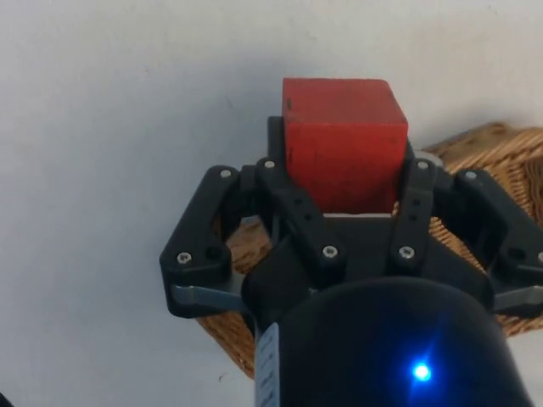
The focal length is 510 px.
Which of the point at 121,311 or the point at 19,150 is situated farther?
the point at 121,311

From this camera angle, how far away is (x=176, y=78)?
345 millimetres

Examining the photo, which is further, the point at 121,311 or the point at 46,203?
the point at 121,311

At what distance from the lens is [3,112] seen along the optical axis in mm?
356

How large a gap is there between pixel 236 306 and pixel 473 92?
280 millimetres

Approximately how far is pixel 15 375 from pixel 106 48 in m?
0.375

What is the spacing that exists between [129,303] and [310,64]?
275 millimetres

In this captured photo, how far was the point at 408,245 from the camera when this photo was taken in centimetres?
13.9

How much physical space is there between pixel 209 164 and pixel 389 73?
14.4 cm

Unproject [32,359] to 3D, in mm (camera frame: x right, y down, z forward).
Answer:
(-240, 146, 520)

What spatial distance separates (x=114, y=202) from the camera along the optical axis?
15.98 inches

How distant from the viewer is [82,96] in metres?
0.351

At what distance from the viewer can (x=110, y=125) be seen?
36.5 centimetres

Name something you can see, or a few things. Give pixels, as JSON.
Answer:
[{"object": "red cube", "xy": [344, 140]}]

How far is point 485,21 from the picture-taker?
1.084 feet

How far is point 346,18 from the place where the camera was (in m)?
0.325

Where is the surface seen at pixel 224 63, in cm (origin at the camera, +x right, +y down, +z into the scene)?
(-3.2, -9.8, 34.0)

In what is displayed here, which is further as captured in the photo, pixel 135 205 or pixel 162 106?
pixel 135 205
